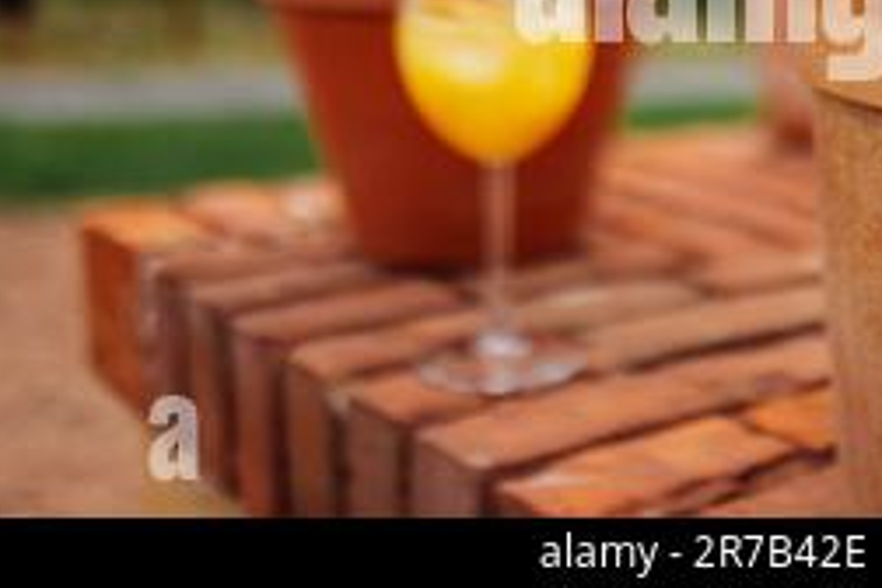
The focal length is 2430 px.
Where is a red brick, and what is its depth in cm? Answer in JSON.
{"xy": [596, 418], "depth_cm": 110.3}
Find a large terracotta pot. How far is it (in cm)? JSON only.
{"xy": [383, 120], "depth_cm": 135.2}
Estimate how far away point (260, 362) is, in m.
1.198
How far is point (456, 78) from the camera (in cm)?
118.7
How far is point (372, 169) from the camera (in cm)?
135.1
